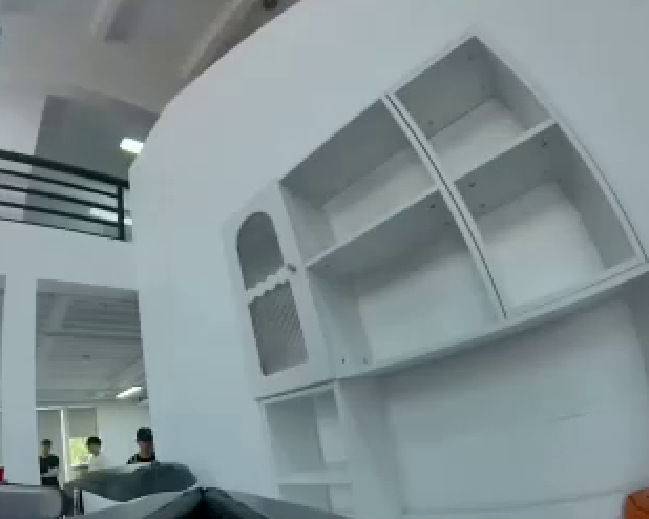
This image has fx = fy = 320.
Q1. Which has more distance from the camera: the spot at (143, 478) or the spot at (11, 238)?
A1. the spot at (11, 238)

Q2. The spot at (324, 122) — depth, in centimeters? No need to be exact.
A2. 129 cm

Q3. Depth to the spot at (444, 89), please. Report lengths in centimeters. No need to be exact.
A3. 87 cm

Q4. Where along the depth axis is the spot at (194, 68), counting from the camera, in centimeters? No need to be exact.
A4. 348 cm

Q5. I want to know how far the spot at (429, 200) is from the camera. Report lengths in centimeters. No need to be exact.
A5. 78 cm

